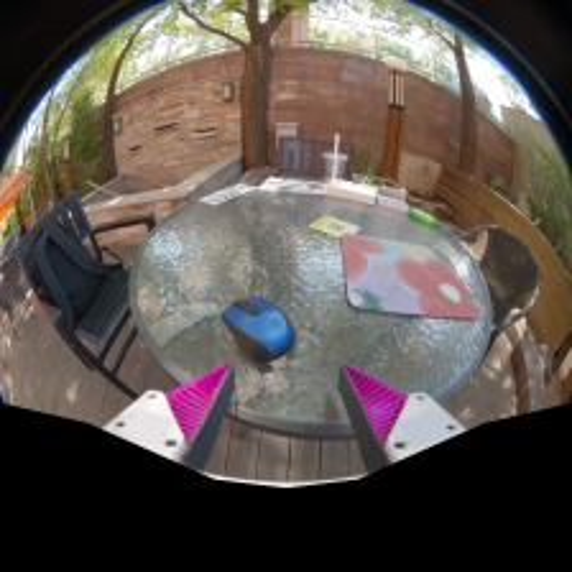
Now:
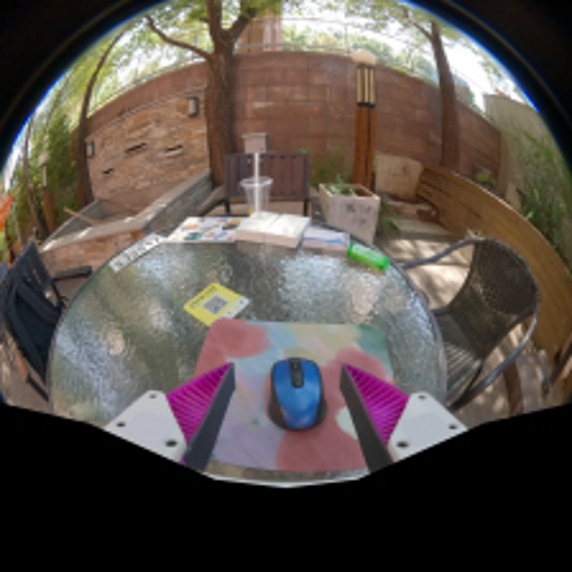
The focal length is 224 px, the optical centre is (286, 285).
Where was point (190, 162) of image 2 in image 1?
[222, 144]
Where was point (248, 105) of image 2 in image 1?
[281, 96]
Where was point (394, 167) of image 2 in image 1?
[416, 166]
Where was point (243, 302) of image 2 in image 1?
[356, 228]
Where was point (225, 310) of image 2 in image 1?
[345, 230]
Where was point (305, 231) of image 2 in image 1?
[377, 194]
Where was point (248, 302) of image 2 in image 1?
[359, 228]
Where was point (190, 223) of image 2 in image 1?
[274, 180]
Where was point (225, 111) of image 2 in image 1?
[260, 99]
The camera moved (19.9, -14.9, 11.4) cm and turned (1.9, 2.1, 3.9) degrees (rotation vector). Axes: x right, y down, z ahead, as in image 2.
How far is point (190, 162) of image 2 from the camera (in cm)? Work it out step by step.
Same point in image 1: (222, 144)
Lens distortion: too large to triangulate
Depth ~ 266.2 cm
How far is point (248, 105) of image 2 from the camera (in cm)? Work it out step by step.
Same point in image 1: (281, 96)
Lens distortion: too large to triangulate
Depth ~ 238.7 cm
